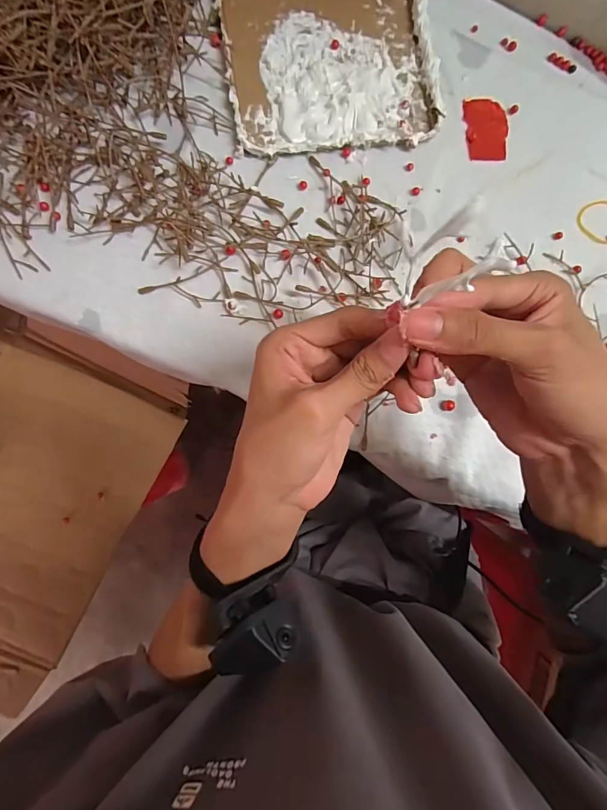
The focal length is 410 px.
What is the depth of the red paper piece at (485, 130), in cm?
40.2
